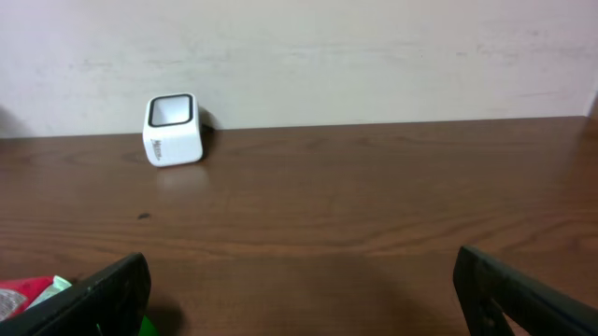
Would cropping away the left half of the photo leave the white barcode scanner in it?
No.
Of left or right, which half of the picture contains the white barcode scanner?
Left.
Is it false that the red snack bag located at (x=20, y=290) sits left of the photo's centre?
No.
